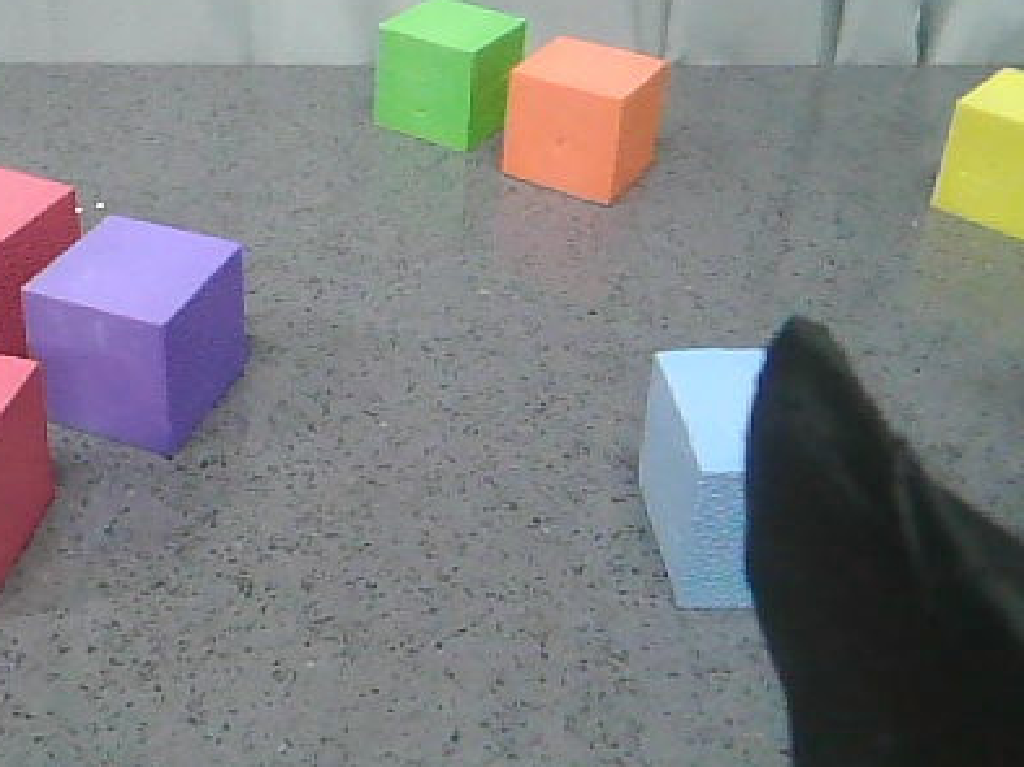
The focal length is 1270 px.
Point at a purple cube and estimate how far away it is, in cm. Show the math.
Location: (139, 308)
Edges: (109, 436), (157, 225)
Apparent size = sqrt((157 - 109)^2 + (436 - 225)^2) = 216 px
Actual size: about 8.2 cm
Distance = focal length * actual size / apparent size = 1270 * 8.2 / 216 = 48.2 cm
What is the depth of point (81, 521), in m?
0.448
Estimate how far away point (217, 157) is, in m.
0.689
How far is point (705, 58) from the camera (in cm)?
80.7
